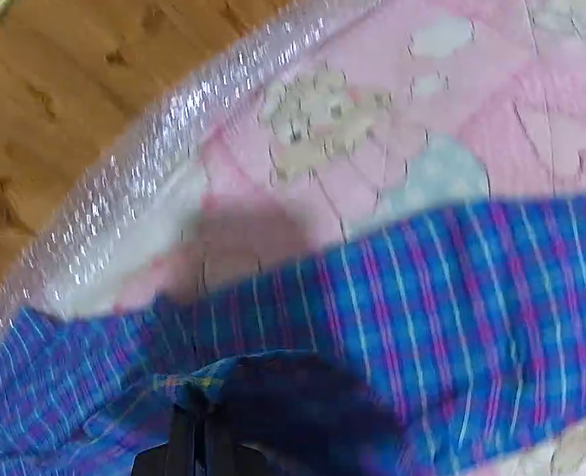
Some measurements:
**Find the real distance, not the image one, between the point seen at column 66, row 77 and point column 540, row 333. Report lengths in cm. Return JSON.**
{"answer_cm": 38}

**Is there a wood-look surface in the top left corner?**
Yes, a brown wood-look surface is visible there.

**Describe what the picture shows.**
A blue and purple checked cloth lies on a pink quilted mat with cartoon animals, with a shiny clear edge and a wood-look floor beyond it.

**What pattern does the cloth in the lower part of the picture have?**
plaid

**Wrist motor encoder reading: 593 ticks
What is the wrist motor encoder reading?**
The wrist motor encoder reads 593 ticks.

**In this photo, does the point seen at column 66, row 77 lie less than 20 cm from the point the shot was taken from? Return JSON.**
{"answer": false}

